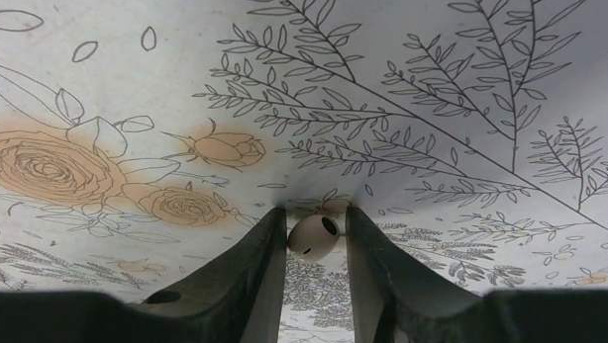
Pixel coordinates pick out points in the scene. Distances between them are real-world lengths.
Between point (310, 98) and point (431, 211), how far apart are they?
7.0 centimetres

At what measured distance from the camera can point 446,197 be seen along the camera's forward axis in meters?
0.139

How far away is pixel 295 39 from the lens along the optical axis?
0.087 meters

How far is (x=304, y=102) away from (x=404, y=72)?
2.4 cm

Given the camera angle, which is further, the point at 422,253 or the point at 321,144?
the point at 422,253

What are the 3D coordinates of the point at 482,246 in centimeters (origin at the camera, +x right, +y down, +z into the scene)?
(7.2, 3.0, 17.1)

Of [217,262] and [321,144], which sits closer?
[217,262]

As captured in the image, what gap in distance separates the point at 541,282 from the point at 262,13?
0.193 m

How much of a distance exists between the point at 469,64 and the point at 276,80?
0.141 feet

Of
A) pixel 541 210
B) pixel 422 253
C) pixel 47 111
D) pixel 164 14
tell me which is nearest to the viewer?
pixel 164 14

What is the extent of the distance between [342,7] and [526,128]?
0.201 feet

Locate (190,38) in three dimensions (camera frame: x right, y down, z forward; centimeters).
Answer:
(-2.3, -2.7, 8.8)

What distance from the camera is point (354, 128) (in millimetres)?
111

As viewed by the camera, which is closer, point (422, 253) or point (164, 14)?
point (164, 14)

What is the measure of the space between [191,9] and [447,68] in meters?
0.055

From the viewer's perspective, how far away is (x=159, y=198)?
14.3 centimetres

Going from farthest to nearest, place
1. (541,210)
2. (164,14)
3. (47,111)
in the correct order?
1. (541,210)
2. (47,111)
3. (164,14)

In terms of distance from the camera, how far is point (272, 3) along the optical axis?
0.080 metres

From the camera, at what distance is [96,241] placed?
0.173 meters

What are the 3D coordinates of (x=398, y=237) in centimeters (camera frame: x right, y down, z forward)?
(3.7, 2.6, 16.5)

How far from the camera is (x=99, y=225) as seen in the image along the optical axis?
16.2cm

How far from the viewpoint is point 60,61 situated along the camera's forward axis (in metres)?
0.094

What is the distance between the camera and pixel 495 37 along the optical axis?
3.35 inches
